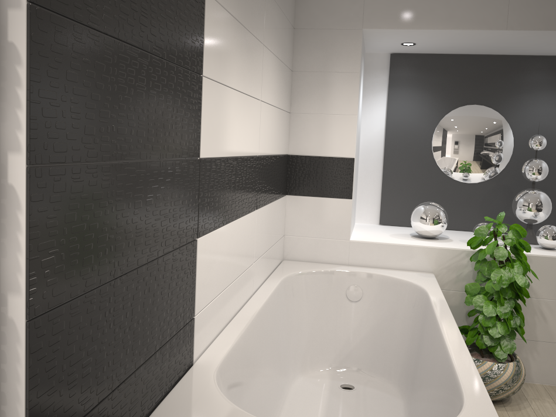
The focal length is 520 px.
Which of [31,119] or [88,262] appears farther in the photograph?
[88,262]

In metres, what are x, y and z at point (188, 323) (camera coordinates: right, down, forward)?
(-0.31, 0.39, 1.79)

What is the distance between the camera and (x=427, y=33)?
3.39 m

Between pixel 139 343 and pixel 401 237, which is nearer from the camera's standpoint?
pixel 139 343

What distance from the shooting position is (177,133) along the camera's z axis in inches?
61.9

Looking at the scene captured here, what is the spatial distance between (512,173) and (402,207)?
0.89m

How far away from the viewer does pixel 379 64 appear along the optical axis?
4163 mm

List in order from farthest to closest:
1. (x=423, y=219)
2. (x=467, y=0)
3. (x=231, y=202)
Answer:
1. (x=423, y=219)
2. (x=467, y=0)
3. (x=231, y=202)

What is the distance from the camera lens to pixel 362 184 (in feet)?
14.1

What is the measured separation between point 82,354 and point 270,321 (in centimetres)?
168

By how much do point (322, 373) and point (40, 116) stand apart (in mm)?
2783

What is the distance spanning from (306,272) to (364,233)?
2.28ft

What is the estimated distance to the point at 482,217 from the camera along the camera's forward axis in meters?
4.12

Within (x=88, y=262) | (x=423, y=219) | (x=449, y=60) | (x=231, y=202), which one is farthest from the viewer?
(x=449, y=60)

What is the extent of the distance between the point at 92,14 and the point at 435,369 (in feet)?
6.51

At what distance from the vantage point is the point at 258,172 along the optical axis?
2.68m

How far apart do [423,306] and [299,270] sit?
0.79 metres

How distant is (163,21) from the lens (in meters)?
1.41

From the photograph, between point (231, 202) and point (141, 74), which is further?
point (231, 202)

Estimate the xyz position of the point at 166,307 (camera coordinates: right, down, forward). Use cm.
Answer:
(-34, 30, 158)

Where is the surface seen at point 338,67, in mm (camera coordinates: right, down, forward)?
(399, -932, 3405)

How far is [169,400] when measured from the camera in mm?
1596

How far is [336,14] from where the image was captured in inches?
133
